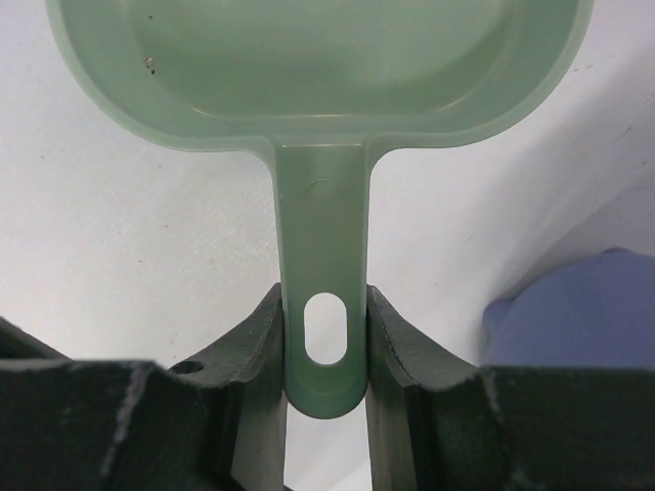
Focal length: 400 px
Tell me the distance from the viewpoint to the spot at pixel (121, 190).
272 mm.

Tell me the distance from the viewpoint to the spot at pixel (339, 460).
395 mm.

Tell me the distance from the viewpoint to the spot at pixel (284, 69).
121 mm.

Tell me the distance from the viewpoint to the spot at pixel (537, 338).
291 mm.

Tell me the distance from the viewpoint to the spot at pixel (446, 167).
303 mm.

